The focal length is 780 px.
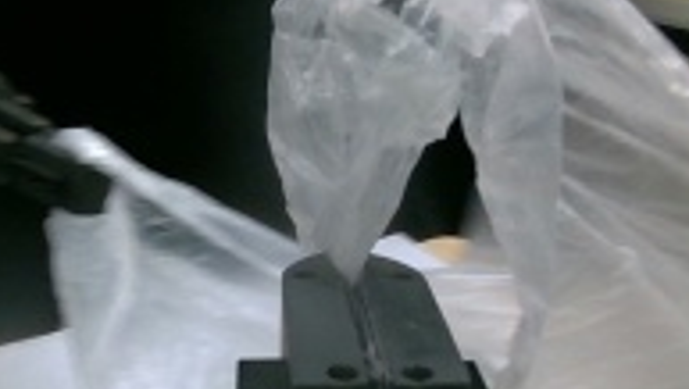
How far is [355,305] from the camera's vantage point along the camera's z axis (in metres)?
0.105

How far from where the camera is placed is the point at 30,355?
53.7 cm

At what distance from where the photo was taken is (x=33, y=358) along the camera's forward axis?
53.5 cm

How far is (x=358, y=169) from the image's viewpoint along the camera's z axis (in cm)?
12.4

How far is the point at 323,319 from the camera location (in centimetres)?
9.4

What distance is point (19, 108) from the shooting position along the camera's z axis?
33.7cm

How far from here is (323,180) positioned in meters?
0.130

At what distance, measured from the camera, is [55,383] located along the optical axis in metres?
0.510

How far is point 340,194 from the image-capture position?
0.126 meters
